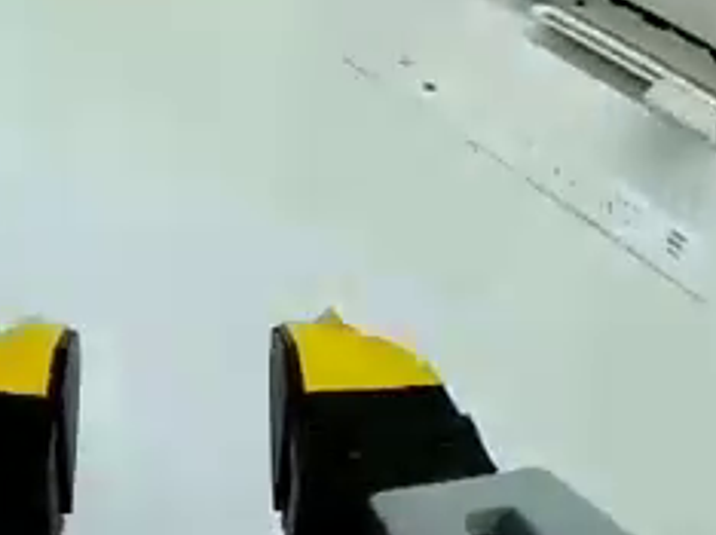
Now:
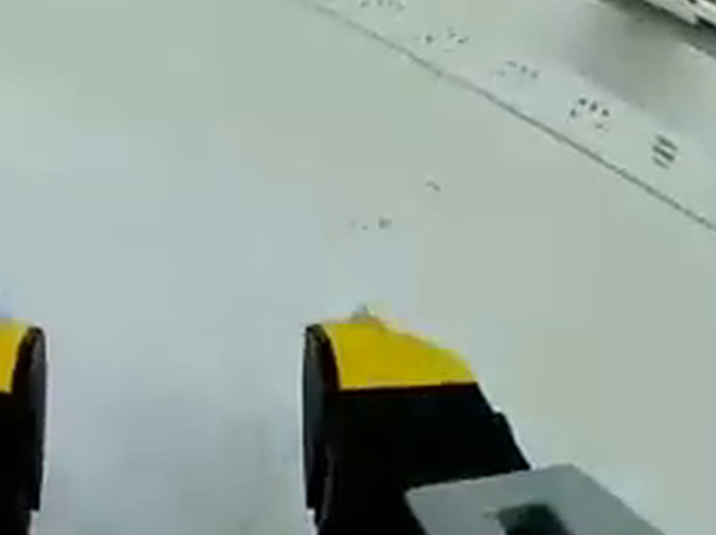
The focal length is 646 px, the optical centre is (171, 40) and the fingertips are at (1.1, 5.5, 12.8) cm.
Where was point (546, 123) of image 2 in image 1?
[582, 211]
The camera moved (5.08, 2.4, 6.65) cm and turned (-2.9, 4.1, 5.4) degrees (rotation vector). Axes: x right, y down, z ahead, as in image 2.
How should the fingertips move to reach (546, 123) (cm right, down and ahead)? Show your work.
Same point in image 1: (582, 211)
Lens distortion: too large to triangulate
Depth by eye ≈ 24.8 cm
Right of the camera ≈ 16.5 cm
Down from the camera ≈ 3.7 cm
Offset = (right, down, depth) - fingertips = (16.5, 3.7, 24.8) - (1.1, 5.5, 12.8) = (15.4, -1.8, 12.0) cm
Would the fingertips close on that exact spot? no
